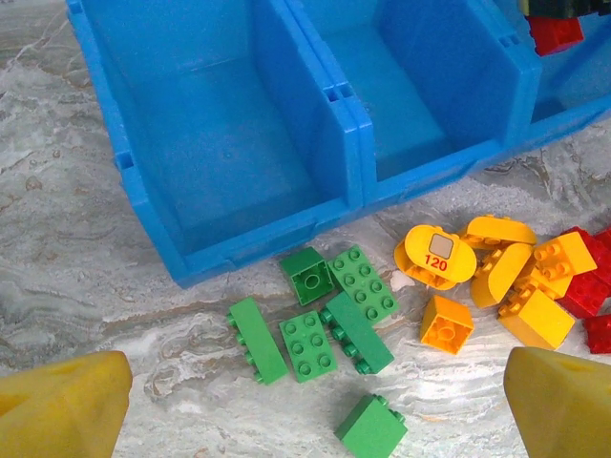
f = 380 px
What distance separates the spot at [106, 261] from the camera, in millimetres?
317 millimetres.
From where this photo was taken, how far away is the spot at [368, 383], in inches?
12 inches.
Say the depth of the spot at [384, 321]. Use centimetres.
The depth is 32 centimetres.
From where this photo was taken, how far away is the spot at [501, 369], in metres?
I'd say 0.31 metres.
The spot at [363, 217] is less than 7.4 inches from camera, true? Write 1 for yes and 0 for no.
0
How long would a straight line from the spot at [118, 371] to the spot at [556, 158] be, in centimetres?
The distance is about 45 centimetres.
